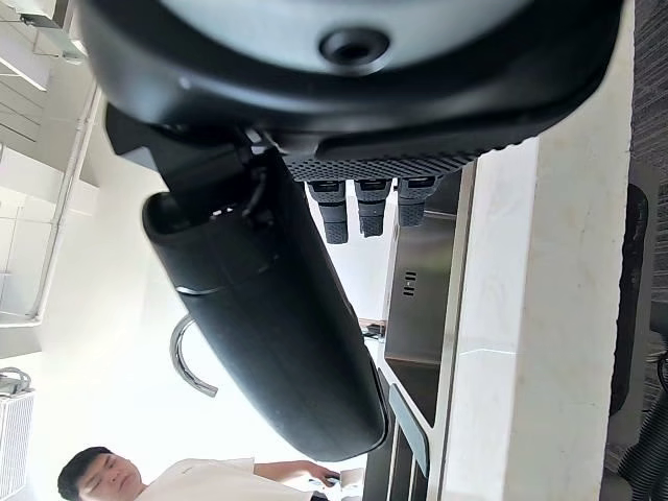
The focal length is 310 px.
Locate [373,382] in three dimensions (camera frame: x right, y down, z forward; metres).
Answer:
(0.011, 0.032, 0.085)

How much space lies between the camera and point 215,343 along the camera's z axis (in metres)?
0.068

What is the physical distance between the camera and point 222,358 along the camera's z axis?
0.229 feet

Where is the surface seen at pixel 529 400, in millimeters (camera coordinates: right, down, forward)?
(121, 84, 192)

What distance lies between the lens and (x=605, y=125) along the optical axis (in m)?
0.199

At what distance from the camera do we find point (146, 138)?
0.054 metres

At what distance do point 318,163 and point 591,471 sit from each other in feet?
0.794

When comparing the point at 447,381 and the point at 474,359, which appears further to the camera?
the point at 447,381

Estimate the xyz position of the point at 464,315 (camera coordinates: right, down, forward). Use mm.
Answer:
(119, 48, 279)

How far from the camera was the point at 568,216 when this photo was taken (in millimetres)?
197

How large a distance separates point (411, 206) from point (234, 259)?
4.47 inches

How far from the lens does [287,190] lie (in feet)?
0.205

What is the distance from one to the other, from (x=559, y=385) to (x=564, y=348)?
2.3 centimetres

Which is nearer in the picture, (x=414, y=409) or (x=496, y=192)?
(x=496, y=192)

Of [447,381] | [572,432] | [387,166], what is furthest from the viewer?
[447,381]

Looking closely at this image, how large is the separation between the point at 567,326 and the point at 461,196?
0.158 metres

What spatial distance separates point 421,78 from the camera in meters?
0.046

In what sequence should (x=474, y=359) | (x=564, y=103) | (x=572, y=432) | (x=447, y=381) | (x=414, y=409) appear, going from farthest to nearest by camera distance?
(x=414, y=409) → (x=447, y=381) → (x=474, y=359) → (x=572, y=432) → (x=564, y=103)

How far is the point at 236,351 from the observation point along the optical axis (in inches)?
2.62

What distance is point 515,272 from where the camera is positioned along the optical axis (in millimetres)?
209

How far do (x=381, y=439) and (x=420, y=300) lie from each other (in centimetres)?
51.0

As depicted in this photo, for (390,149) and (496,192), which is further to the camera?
(496,192)

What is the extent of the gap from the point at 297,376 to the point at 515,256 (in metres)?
0.196
